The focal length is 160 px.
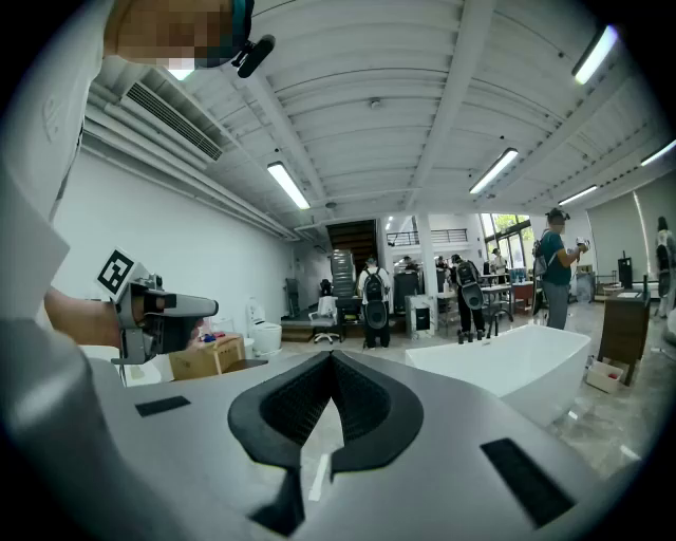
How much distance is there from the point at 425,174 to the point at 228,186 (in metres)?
3.23

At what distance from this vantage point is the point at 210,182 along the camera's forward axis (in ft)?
5.22

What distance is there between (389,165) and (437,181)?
112.0 cm

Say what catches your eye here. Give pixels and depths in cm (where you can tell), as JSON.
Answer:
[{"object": "white bathtub", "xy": [512, 362]}, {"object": "cardboard box", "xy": [207, 358], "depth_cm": 112.8}]

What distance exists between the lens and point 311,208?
3476mm

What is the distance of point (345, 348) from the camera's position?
2.69 metres

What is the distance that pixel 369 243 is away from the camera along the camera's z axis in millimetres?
4179

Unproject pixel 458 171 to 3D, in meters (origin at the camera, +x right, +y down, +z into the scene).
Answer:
(2.148, -1.769, 2.140)

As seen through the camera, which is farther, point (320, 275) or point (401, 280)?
point (320, 275)

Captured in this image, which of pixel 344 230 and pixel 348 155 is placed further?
pixel 344 230

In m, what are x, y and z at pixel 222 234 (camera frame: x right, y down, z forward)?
(-1.903, -0.635, 2.301)

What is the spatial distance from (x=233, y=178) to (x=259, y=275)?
1940 mm

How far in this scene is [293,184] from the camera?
6.504 ft

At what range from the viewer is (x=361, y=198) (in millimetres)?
3177

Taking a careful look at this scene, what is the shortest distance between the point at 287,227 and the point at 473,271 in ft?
13.15

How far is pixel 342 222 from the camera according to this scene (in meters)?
3.77

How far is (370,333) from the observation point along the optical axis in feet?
8.58

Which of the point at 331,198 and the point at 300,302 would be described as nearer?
the point at 331,198
